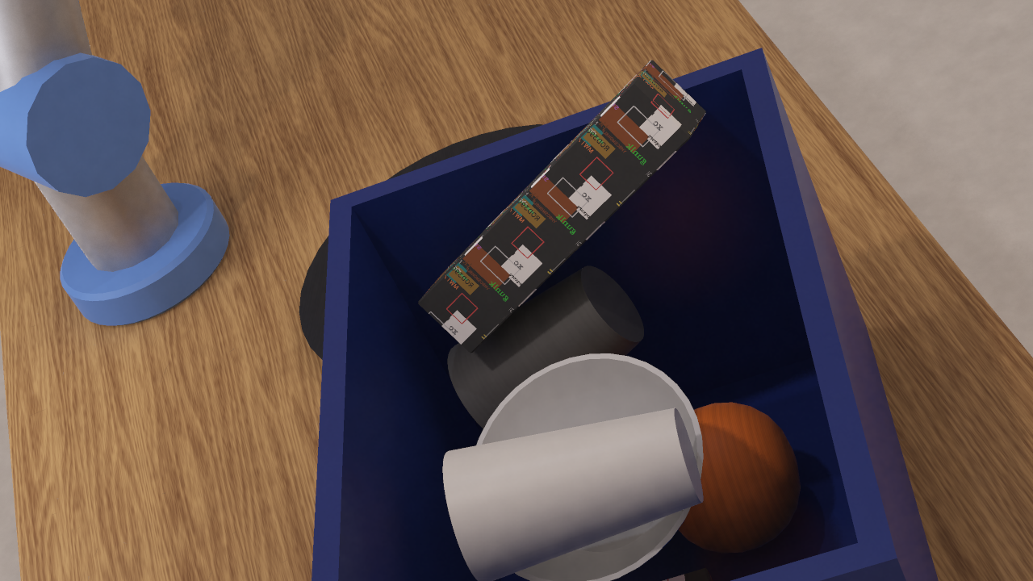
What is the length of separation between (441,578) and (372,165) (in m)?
0.571

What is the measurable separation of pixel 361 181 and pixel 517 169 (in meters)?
0.458

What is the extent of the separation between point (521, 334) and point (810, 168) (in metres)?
0.333

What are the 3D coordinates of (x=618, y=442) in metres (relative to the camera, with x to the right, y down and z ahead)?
(0.049, 0.072, 0.931)

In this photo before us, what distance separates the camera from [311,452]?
4.331 feet

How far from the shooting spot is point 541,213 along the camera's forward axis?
3.422 feet

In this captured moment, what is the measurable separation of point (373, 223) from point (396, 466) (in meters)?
0.158

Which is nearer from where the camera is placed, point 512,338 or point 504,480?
point 504,480

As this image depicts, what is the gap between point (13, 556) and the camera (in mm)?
2700

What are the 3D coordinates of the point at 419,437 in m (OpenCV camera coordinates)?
(-0.054, 0.082, 1.092)

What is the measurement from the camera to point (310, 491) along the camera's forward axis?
1291 millimetres

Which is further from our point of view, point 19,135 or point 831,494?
point 19,135

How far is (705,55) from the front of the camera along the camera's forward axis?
148.8cm

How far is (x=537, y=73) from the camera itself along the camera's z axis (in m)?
1.559

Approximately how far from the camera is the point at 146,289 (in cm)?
149.1

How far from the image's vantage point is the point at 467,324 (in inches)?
42.41

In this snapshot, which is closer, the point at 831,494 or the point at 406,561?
the point at 406,561

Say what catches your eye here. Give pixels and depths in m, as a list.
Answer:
- box (563, 206): 1.038 m
